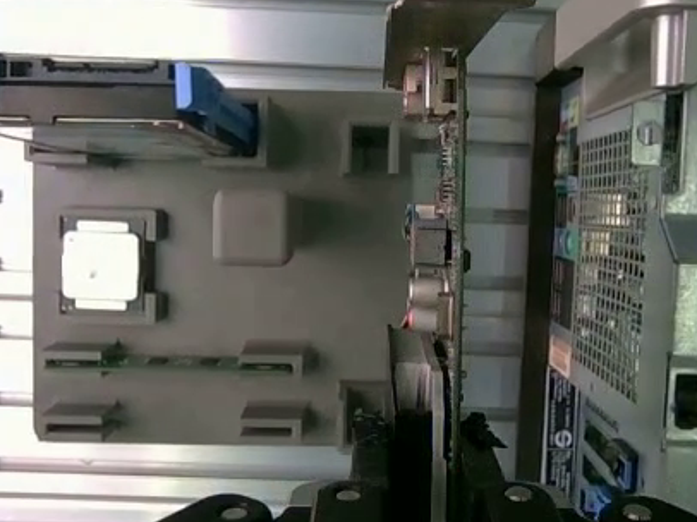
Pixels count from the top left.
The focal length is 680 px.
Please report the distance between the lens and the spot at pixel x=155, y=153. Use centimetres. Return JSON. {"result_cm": 35.8}
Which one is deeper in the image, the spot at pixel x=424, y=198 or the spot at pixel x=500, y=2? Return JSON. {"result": "spot at pixel x=424, y=198"}
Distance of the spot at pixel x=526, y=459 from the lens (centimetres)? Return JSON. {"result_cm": 38.9}
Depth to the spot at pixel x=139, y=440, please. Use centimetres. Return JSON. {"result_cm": 40.8}
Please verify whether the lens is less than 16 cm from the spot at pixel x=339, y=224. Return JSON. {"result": false}
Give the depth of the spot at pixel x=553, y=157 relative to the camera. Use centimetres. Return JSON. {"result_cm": 37.2}
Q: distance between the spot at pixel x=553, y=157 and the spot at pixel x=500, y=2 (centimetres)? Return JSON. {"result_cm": 27.1}
